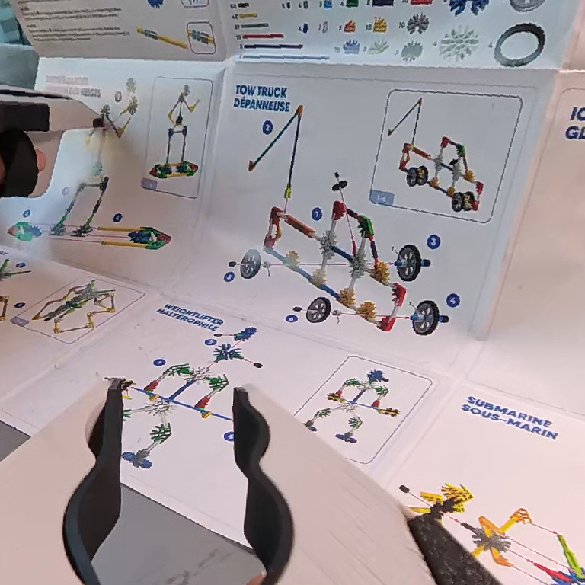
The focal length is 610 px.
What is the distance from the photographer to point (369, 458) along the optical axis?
0.881 feet

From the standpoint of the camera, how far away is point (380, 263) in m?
0.36

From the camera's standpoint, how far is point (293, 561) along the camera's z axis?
0.08 meters

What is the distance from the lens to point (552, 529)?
0.780 ft

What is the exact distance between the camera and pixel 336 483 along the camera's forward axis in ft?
0.33

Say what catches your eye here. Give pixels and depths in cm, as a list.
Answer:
- large instruction sheet [362, 216]: 36.8 cm

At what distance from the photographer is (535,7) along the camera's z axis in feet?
1.02
